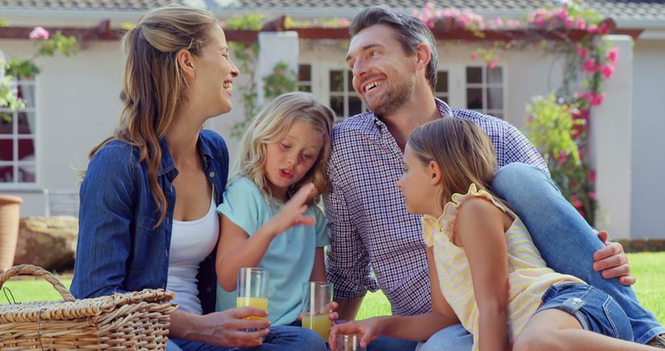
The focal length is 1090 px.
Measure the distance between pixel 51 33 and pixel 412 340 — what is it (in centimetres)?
1005

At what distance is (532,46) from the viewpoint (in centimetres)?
1331

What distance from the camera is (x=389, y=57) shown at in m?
4.49

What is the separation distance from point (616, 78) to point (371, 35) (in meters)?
8.70

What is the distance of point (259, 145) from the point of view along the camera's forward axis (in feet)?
13.4

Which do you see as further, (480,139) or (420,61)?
(420,61)

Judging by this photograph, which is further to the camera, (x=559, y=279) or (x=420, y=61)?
(x=420, y=61)

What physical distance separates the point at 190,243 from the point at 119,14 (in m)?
9.88

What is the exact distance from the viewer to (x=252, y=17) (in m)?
12.4

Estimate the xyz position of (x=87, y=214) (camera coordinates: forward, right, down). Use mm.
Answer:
(3467, -769, 123)

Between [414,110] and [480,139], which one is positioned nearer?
[480,139]

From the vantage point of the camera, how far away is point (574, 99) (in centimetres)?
1280

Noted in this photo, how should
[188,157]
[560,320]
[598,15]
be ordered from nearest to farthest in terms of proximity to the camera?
1. [560,320]
2. [188,157]
3. [598,15]

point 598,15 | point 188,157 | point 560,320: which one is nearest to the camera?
point 560,320

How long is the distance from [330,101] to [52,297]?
6.61 meters

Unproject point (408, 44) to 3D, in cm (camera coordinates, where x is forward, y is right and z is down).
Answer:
(454, 32, -55)

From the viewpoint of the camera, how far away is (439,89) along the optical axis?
541 inches

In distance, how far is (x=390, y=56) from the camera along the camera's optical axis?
14.8 feet

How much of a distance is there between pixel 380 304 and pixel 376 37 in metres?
3.08

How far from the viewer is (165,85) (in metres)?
3.79

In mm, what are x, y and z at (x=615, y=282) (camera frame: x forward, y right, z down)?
(3744, 977, 370)

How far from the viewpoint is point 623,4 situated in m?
14.9

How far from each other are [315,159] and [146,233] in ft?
3.09
